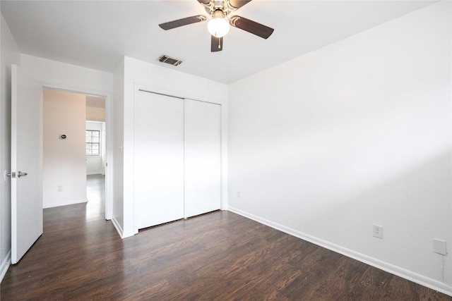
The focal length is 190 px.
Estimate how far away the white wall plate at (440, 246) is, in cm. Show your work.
Opposite edges: (439, 239), (440, 254)
True size ≈ 13.1 cm
Size in pixels = sqrt((440 - 439)^2 + (254 - 239)^2) = 15 px
Distance = focal length * true size / size in pixels = 190 * 13.1 / 15 = 165.9 cm
